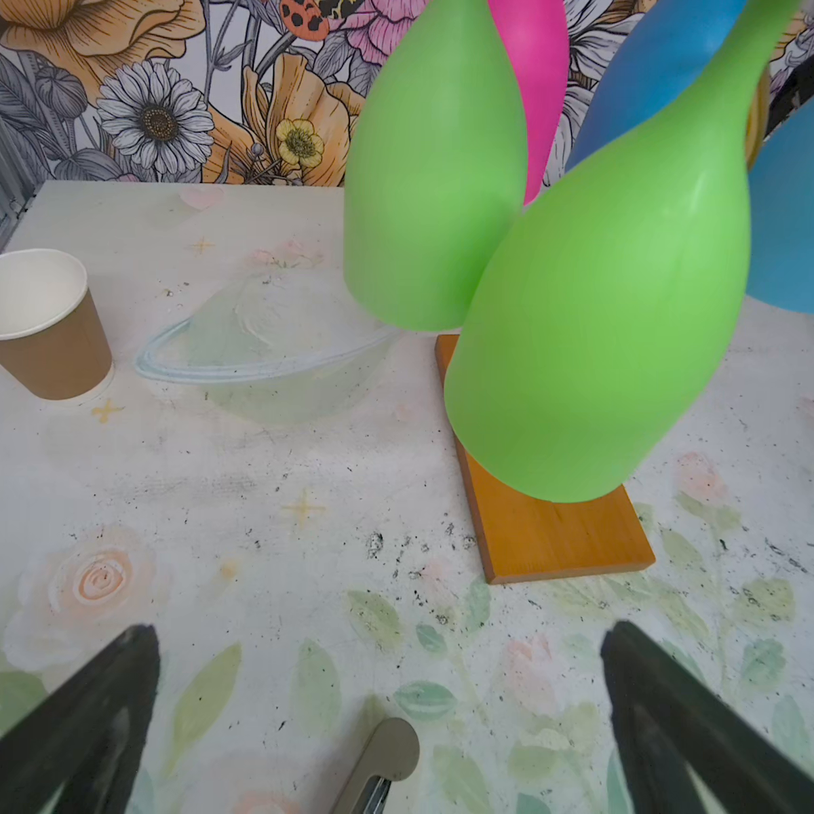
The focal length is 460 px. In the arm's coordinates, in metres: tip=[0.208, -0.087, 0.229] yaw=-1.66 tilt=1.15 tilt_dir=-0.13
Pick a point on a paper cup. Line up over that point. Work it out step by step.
Paper cup: pixel (21, 306)
Where the gripper would land: (345, 745)
Gap right in the picture ≈ -0.267 m
Gap up in the picture ≈ 0.259 m
Picture right, in the arm's axes = (cos(yaw), sin(yaw)) = (cos(-1.66), sin(-1.66)) = (-0.089, -0.996)
Picture up, in the arm's axes = (-sin(yaw), cos(yaw)) = (0.996, -0.089)
Move = gap right × picture right + gap up × picture up = -0.267 × (-0.089, -0.996) + 0.259 × (0.996, -0.089) = (0.282, 0.243) m
Goal = tip + move = (0.208, -0.087) + (0.282, 0.243) = (0.490, 0.156) m
Length of the move = √(0.282² + 0.243²) = 0.372 m
Lined up before moving (within 0.02 m)? 0.372 ≥ 0.02, so no
